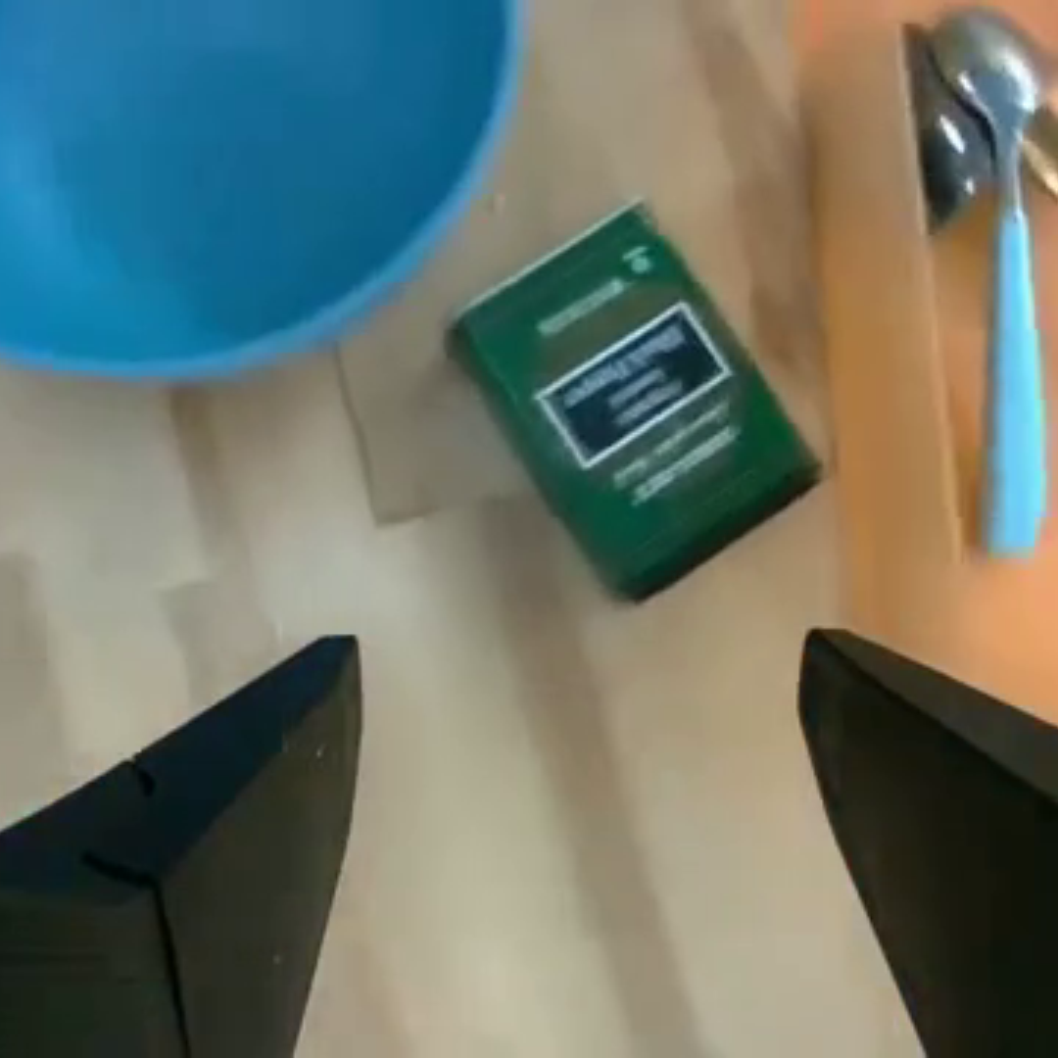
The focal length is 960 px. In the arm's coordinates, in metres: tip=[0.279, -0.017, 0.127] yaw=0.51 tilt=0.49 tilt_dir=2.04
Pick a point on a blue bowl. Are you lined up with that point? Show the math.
Blue bowl: pixel (136, 180)
Where the gripper would land: (542, 667)
Offset right in the picture ≈ -0.107 m
Offset up in the picture ≈ 0.125 m
Picture right, in the arm's axes = (cos(yaw), sin(yaw)) = (cos(0.51), sin(0.51)) = (0.873, 0.488)
Picture up, in the arm's axes = (-sin(yaw), cos(yaw)) = (-0.488, 0.873)
Move = offset right × picture right + offset up × picture up = -0.107 × (0.873, 0.488) + 0.125 × (-0.488, 0.873) = (-0.154, 0.057) m
Target = tip + move = (0.279, -0.017) + (-0.154, 0.057) = (0.125, 0.040) m
Length of the move = √((-0.154)² + 0.057²) = 0.164 m
Lined up (within 0.02 m)? 0.164 ≥ 0.02, so no
